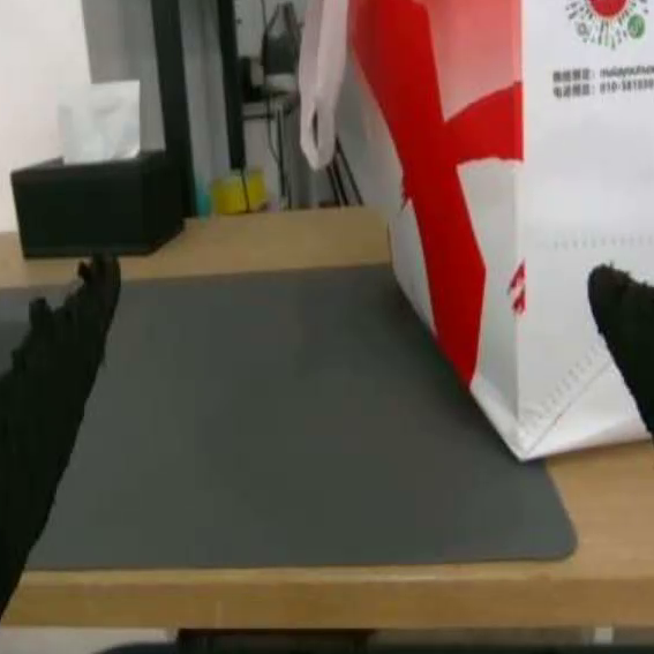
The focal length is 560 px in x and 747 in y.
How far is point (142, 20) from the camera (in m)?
1.071
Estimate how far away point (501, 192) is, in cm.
31.0
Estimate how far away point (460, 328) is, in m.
0.350
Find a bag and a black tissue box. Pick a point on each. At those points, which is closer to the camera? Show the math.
Bag: at (607, 51), depth: about 29.3 cm
Black tissue box: at (119, 207), depth: about 75.2 cm
Comparison: 29.3 < 75.2
Closer: bag
